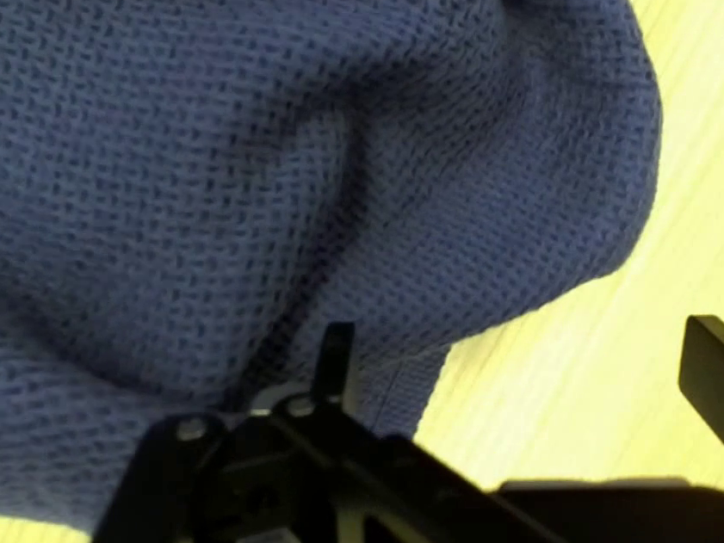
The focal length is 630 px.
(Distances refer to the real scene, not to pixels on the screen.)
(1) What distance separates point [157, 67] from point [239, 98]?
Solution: 0.9 in
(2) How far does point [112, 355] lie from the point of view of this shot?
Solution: 6.3 in
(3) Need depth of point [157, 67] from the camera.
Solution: 6.4 in
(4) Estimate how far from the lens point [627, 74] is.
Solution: 6.9 in
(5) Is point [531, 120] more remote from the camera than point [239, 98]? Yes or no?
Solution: Yes
